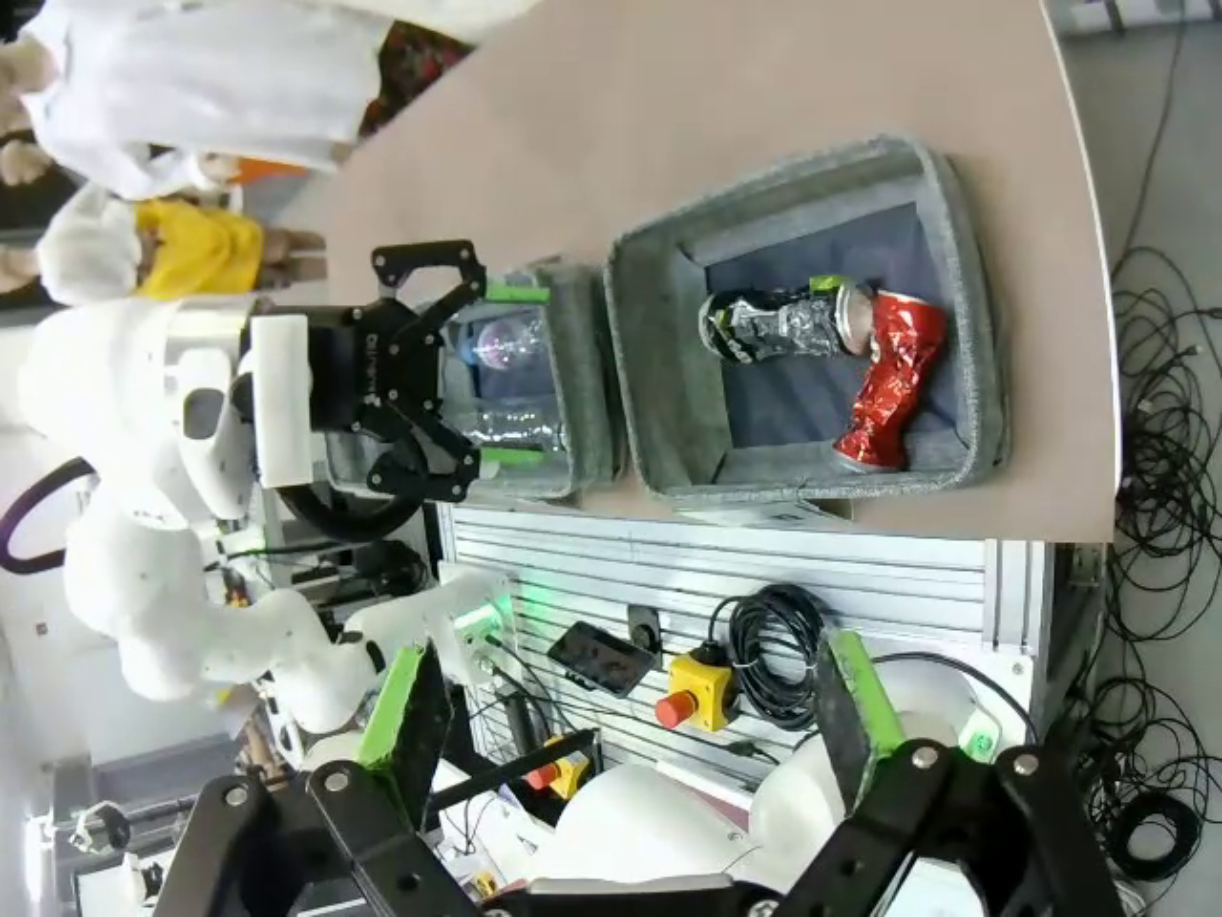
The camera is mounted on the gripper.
Operator: A tally swapped the sizes of the two items. Which item, the dark can at [821, 319] or the grey bin at [701, 444], did it record as the small one?
Options: the dark can | the grey bin
Robot: the grey bin
Operator: If you were moving the crushed red can at [909, 325] instead, would you move it right or left, as the camera sees it, to put it dead centre?
Options: right | left
Robot: left
Operator: Pulling the dark can at [821, 319] to centre it in the picture: is the trailing edge its left or right side?
Options: left | right
Robot: right
